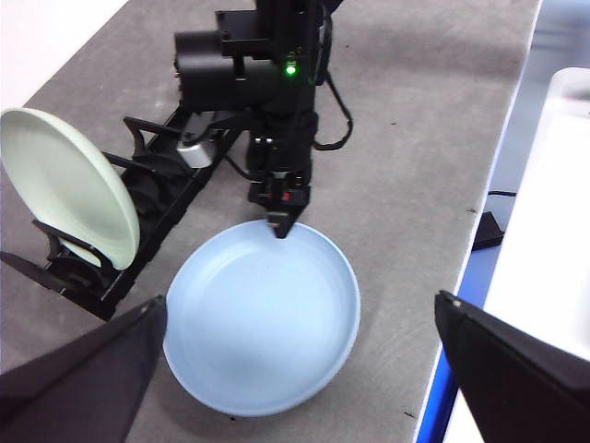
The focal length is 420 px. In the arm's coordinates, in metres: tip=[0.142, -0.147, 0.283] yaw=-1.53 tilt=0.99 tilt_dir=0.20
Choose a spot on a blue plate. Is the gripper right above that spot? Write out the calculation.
Blue plate: at (263, 318)
Where the gripper would land: (380, 438)
Offset right in the image ≈ -0.107 m
Offset up in the image ≈ 0.112 m
Image right, in the arm's axes = (cos(yaw), sin(yaw)) = (cos(-1.53), sin(-1.53)) = (0.041, -0.999)
Image up, in the arm's axes = (-sin(yaw), cos(yaw)) = (0.999, 0.041)
Move = offset right × image right + offset up × image up = -0.107 × (0.041, -0.999) + 0.112 × (0.999, 0.041) = (0.108, 0.111) m
Goal = tip + move = (0.142, -0.147) + (0.108, 0.111) = (0.250, -0.036) m
Length of the move = √(0.108² + 0.111²) = 0.155 m
Lined up (within 0.02 m)? 0.155 ≥ 0.02, so no
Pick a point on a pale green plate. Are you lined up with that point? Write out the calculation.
Pale green plate: at (64, 185)
Where the gripper would land: (380, 438)
Offset right in the image ≈ -0.314 m
Offset up in the image ≈ 0.253 m
Image right, in the arm's axes = (cos(yaw), sin(yaw)) = (cos(-1.53), sin(-1.53)) = (0.041, -0.999)
Image up, in the arm's axes = (-sin(yaw), cos(yaw)) = (0.999, 0.041)
Move = offset right × image right + offset up × image up = -0.314 × (0.041, -0.999) + 0.253 × (0.999, 0.041) = (0.240, 0.324) m
Goal = tip + move = (0.142, -0.147) + (0.240, 0.324) = (0.382, 0.177) m
Length of the move = √(0.240² + 0.324²) = 0.403 m
Lined up (within 0.02 m)? 0.403 ≥ 0.02, so no
